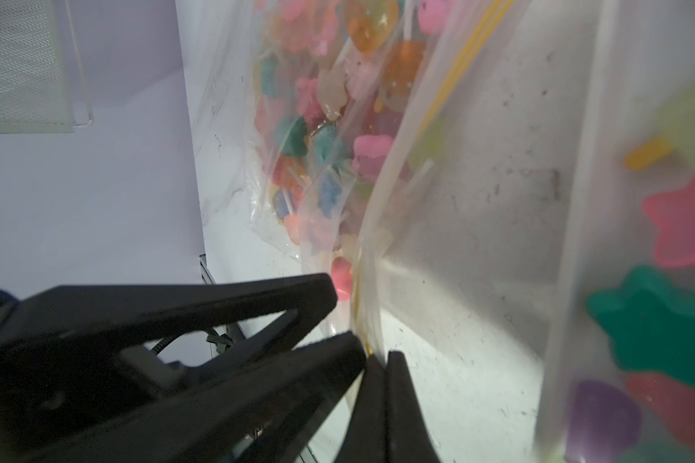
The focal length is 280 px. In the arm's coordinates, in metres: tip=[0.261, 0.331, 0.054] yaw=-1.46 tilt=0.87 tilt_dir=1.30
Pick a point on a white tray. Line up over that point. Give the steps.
White tray: pixel (667, 32)
Where the gripper would land: (384, 368)
Gap right in the image ~ 0.055 m
Gap up in the image ~ 0.091 m
Image right, in the arm's axes = (cos(yaw), sin(yaw)) = (cos(-1.46), sin(-1.46)) = (0.111, -0.994)
Image up, in the arm's axes = (-sin(yaw), cos(yaw)) = (0.994, 0.111)
Move = gap right * image right + gap up * image up = 0.055 * (0.111, -0.994) + 0.091 * (0.994, 0.111) = (0.097, -0.045) m
Goal = tip + move = (0.261, 0.331) + (0.097, -0.045) = (0.358, 0.286) m
Distance to move = sqrt(0.097**2 + (-0.045)**2) = 0.107 m
Lined up before moving (within 0.02 m)? 0.107 >= 0.02, so no
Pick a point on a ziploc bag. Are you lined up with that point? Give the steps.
Ziploc bag: pixel (370, 43)
Where the gripper would land: (384, 368)
Gap right in the image ~ -0.028 m
Gap up in the image ~ 0.108 m
Image right, in the arm's axes = (cos(yaw), sin(yaw)) = (cos(-1.46), sin(-1.46)) = (0.111, -0.994)
Image up, in the arm's axes = (-sin(yaw), cos(yaw)) = (0.994, 0.111)
Move = gap right * image right + gap up * image up = -0.028 * (0.111, -0.994) + 0.108 * (0.994, 0.111) = (0.104, 0.040) m
Goal = tip + move = (0.261, 0.331) + (0.104, 0.040) = (0.365, 0.371) m
Distance to move = sqrt(0.104**2 + 0.040**2) = 0.111 m
Lined up (within 0.02 m)? 0.111 >= 0.02, so no
